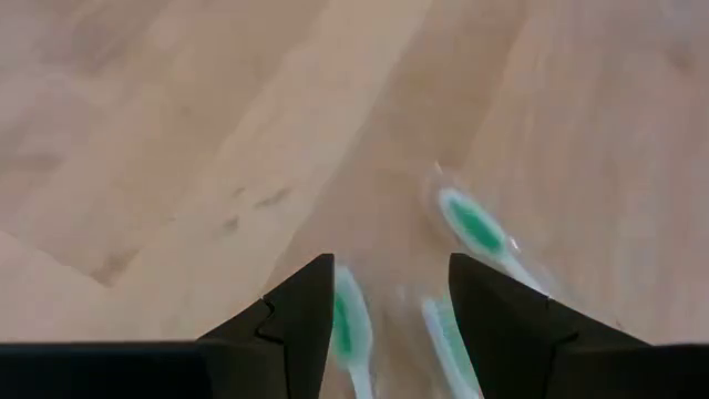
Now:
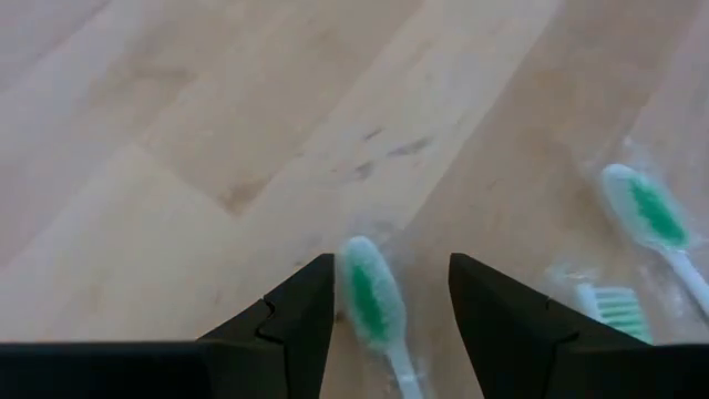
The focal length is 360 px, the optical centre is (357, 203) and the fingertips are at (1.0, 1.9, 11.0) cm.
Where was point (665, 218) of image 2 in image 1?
[488, 231]
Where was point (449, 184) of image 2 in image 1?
[310, 225]
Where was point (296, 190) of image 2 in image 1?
[168, 252]
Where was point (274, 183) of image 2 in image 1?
[146, 249]
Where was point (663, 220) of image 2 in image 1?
[486, 232]
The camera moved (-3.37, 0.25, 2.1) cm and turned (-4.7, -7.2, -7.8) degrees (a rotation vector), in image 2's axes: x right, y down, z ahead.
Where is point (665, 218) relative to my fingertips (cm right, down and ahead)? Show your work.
In image 1: (488, 231)
Lens distortion: small
Corrected for the turn = (488, 231) rotated by (4.7, 7.2, 7.8) degrees = (538, 224)
Disparity in x = 538 − 665 = -127 px
Pixels from centre = 538 − 357 = 181 px
Depth = (focal length × move right − pixels from centre × move ahead) ÷ disparity = (360 × (-3.37) − 181 × 2.1) ÷ (-127) = (-1213.2 − 380.1) ÷ (-127) = -1593.3 ÷ (-127) = 12.5 cm
Right of the camera = (x − centre x) × depth ÷ focal length = (665 − 357) × 12.5 ÷ 360 = 10.7 cm
Down from the camera = (y − centre y) × depth ÷ focal length = (218 − 203) × 12.5 ÷ 360 = 0.5 cm
From the fingertips = (right, down, depth) − fingertips = (10.7, 0.5, 12.5) − (1.0, 1.9, 11.0) = (9.7, -1.4, 1.5) cm
Between the fingers? no
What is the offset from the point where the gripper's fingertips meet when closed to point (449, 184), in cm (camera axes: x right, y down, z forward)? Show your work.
In image 1: (310, 225)
Lens distortion: small
Corrected for the turn = (310, 225) rotated by (4.7, 7.2, 7.8) degrees = (355, 192)
Disparity in x = 355 − 449 = -94 px
Pixels from centre = 355 − 357 = -2 px
Depth = (focal length × move right − pixels from centre × move ahead) ÷ disparity = (360 × (-3.37) − (-2) × 2.1) ÷ (-94) = (-1213.2 − (-4.2)) ÷ (-94) = -1209 ÷ (-94) = 12.9 cm
Right of the camera = (x − centre x) × depth ÷ focal length = (449 − 357) × 12.9 ÷ 360 = 3.3 cm
Down from the camera = (y − centre y) × depth ÷ focal length = (184 − 203) × 12.9 ÷ 360 = -0.7 cm
From the fingertips = (right, down, depth) − fingertips = (3.3, -0.7, 12.9) − (1.0, 1.9, 11.0) = (2.3, -2.6, 1.9) cm
Between the fingers? no
